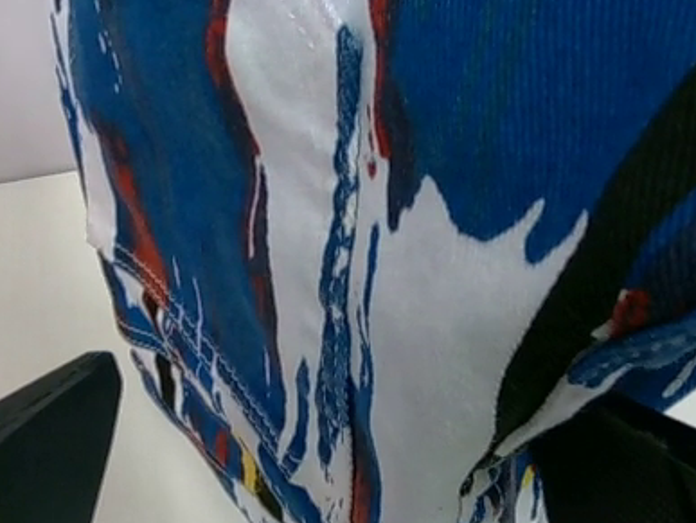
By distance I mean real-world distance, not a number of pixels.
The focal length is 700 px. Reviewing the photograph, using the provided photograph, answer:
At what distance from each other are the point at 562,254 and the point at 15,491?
83mm

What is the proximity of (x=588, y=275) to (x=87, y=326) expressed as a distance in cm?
44.1

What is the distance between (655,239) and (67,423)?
0.319 ft

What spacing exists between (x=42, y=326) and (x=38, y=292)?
0.095ft

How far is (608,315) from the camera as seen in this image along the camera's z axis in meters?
0.078

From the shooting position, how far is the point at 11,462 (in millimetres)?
98

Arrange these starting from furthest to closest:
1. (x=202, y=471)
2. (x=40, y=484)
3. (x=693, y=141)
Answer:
(x=202, y=471), (x=40, y=484), (x=693, y=141)

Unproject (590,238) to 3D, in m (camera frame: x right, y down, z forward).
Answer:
(0.025, -0.002, 0.075)

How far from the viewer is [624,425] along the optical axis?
0.102 m

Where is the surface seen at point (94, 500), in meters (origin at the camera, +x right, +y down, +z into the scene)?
(-0.050, 0.047, 0.133)

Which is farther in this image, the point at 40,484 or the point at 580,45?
the point at 40,484

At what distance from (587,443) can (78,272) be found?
0.444 meters

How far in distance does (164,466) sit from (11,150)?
271 millimetres

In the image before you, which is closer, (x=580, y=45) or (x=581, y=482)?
(x=580, y=45)

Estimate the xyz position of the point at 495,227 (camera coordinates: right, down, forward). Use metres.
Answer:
(0.017, -0.004, 0.081)

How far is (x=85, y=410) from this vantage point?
0.420 ft

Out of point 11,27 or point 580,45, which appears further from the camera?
point 11,27

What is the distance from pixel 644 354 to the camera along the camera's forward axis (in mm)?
79

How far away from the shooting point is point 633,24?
69 millimetres

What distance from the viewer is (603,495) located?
107 millimetres

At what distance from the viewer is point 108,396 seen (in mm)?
142

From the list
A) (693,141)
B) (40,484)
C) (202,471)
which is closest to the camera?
(693,141)

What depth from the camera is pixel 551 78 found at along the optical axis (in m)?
0.074
